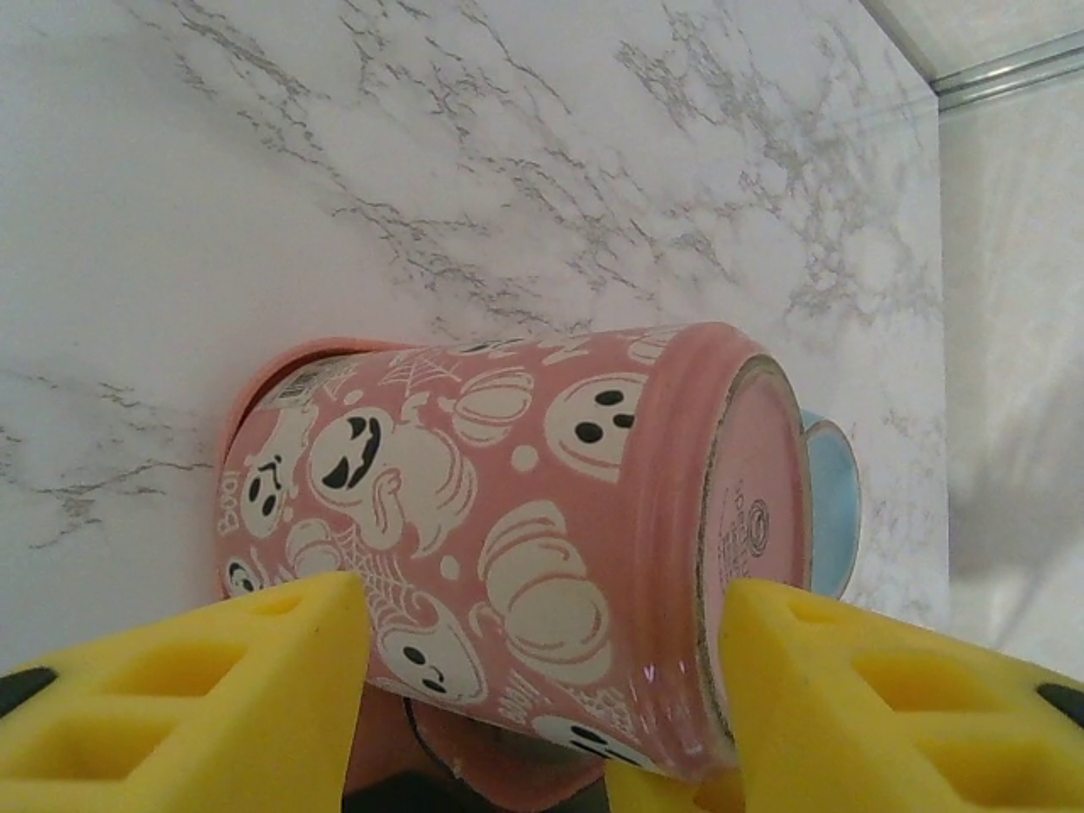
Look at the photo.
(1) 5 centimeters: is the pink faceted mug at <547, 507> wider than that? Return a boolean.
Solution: True
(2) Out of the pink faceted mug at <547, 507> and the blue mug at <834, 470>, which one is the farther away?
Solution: blue mug
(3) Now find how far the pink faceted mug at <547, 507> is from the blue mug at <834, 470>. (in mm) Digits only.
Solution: 122
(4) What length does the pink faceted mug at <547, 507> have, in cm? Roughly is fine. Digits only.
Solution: 14
